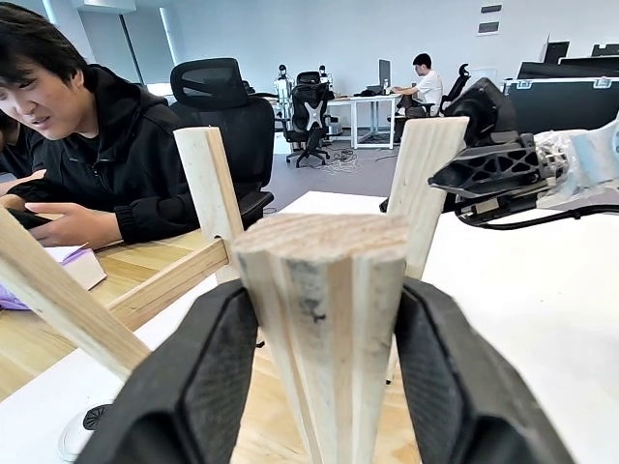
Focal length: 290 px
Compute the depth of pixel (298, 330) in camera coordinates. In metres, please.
0.086 metres
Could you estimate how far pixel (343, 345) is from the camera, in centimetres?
8.6 centimetres
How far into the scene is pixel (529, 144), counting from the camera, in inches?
7.6 inches
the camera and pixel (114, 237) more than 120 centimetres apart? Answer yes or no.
no
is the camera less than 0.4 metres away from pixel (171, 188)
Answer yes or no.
no
